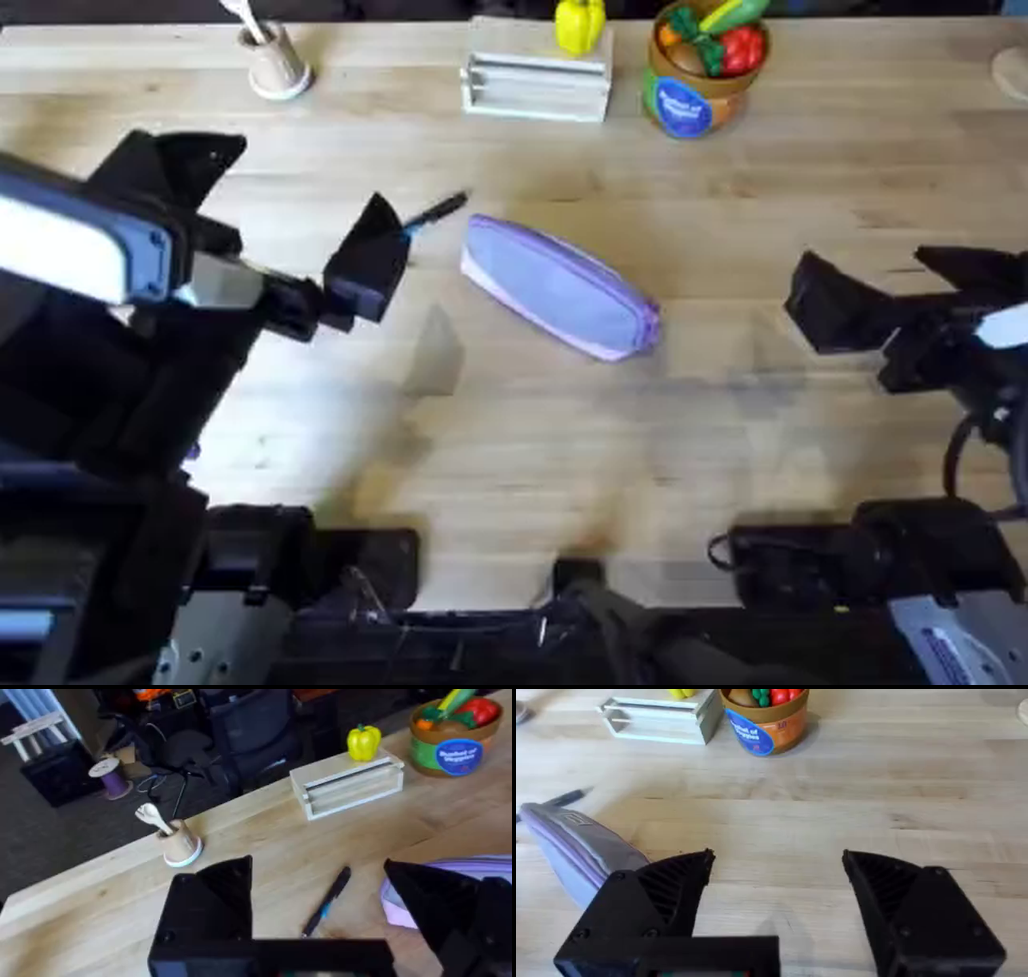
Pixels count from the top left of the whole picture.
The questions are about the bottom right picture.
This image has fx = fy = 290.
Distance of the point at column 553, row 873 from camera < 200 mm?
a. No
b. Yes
a

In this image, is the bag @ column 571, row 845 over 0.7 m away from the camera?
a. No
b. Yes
a

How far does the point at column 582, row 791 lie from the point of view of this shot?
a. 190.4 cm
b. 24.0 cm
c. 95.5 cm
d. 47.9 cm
d

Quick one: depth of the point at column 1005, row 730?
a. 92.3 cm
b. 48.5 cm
b

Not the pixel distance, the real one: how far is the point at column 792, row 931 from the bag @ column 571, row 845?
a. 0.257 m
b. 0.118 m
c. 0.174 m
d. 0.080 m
a

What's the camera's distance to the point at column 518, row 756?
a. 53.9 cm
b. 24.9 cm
a

